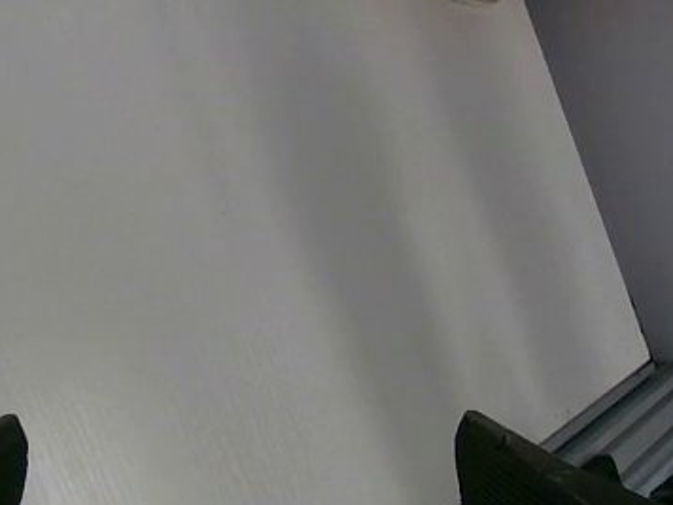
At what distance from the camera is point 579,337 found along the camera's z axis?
67.9cm

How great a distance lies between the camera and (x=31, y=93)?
1.275 feet

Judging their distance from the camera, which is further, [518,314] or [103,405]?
[518,314]

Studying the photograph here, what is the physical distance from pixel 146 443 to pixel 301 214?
0.189 metres

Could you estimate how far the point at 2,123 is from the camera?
373 millimetres

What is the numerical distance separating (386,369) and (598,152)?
423mm

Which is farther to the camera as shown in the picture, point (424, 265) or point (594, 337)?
point (594, 337)

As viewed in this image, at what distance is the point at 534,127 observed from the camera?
715mm

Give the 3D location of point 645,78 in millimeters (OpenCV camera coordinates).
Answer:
(294, -165, 767)

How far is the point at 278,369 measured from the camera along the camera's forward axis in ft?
1.473

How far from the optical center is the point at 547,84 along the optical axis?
75.0 centimetres

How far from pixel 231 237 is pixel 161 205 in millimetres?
49

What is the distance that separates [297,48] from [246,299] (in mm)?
195

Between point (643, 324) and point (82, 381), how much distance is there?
0.646 meters

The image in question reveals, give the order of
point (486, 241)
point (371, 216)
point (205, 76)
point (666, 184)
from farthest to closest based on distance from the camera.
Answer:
point (666, 184), point (486, 241), point (371, 216), point (205, 76)

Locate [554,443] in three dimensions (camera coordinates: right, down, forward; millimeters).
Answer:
(180, 158, 619)

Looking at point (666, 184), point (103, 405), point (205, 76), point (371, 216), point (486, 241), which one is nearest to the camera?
point (103, 405)

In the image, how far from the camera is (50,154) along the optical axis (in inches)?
15.21

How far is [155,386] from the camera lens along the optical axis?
15.35 inches

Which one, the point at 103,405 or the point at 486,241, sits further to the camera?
the point at 486,241

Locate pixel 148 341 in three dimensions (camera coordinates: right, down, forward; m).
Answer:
(-0.104, 0.048, 0.395)

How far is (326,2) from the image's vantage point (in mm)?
568

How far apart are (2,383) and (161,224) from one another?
0.131 metres
